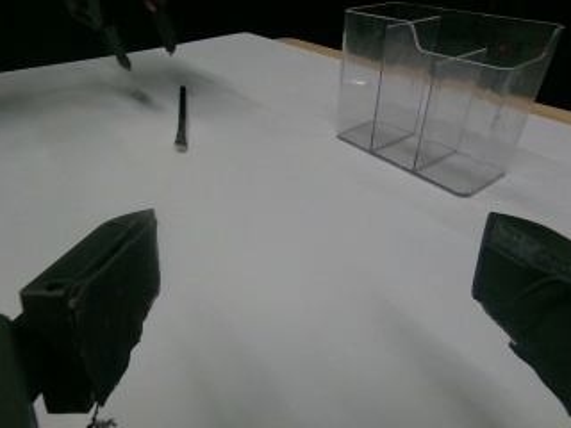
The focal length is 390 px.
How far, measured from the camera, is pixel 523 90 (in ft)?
0.779

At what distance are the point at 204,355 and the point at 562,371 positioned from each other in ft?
0.432

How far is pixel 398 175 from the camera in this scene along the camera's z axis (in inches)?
11.33

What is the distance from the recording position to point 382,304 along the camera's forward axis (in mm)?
190

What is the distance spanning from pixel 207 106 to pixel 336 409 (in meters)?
0.333

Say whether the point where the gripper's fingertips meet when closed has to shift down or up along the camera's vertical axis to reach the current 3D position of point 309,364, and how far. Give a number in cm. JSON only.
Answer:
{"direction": "down", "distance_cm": 5.7}

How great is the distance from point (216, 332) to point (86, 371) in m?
0.119

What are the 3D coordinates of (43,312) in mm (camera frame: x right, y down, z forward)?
(-37, 15, 58)

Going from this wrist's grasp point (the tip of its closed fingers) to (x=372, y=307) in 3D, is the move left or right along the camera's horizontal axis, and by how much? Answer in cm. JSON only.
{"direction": "right", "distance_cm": 3.5}

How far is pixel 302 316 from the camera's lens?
18.4 cm

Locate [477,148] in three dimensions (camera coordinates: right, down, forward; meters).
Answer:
(0.120, -0.041, 0.245)

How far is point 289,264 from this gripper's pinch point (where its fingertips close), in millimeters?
103

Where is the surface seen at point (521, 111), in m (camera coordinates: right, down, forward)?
(0.153, -0.067, 0.253)

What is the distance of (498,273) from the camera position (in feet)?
0.293

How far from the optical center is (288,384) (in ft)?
0.514

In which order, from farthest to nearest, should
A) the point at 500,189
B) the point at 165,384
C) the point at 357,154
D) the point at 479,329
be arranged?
the point at 357,154 > the point at 500,189 > the point at 479,329 > the point at 165,384

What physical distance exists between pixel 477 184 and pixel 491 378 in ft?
0.472

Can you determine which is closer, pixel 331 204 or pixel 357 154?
pixel 331 204

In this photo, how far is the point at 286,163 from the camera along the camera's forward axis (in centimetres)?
30.5

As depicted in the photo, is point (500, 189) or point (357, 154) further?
point (357, 154)

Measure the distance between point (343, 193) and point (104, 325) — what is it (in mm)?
218

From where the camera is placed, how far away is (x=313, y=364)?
16.4 cm

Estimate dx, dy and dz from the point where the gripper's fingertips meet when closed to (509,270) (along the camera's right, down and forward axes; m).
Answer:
(0.043, 0.006, -0.027)

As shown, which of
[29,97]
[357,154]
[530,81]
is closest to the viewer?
[530,81]

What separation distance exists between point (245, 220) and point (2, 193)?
0.589 feet

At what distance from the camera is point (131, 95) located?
432 mm

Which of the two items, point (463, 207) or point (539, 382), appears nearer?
point (539, 382)
